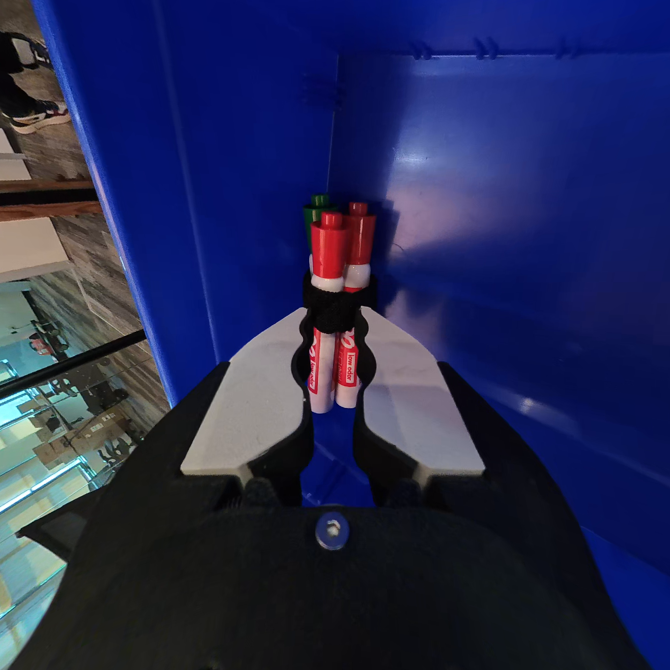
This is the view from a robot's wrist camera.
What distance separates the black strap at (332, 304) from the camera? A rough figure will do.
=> approximately 13 cm
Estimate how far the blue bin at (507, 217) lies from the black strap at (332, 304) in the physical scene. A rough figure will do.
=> approximately 8 cm
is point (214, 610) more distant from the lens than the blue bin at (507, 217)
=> no
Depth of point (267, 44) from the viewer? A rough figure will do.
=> approximately 10 cm
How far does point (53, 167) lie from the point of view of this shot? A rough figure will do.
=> approximately 213 cm
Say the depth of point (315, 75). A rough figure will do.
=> approximately 12 cm
